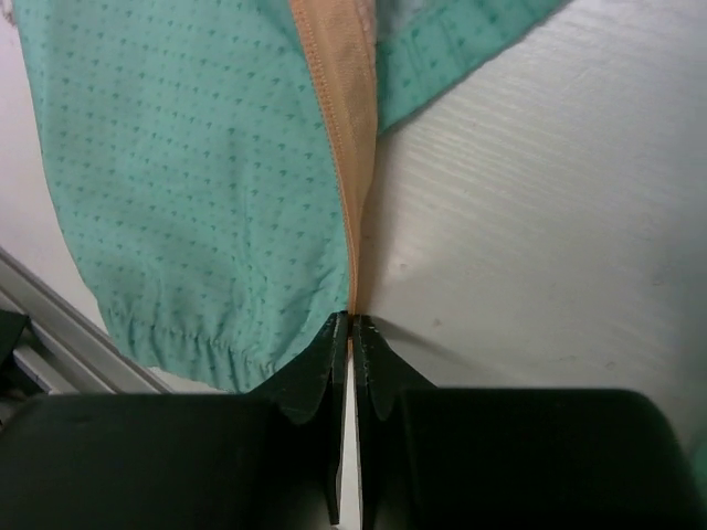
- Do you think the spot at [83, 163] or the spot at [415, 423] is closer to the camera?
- The spot at [415, 423].
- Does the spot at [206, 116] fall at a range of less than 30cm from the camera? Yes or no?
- Yes.
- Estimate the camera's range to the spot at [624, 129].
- 10.3cm.
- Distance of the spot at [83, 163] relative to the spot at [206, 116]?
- 6.1cm.
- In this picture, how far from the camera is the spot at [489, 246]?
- 12.6cm.
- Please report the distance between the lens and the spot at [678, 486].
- 2.9cm.
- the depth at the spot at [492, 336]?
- 13.2cm.
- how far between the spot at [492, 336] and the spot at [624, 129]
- 6.5cm.
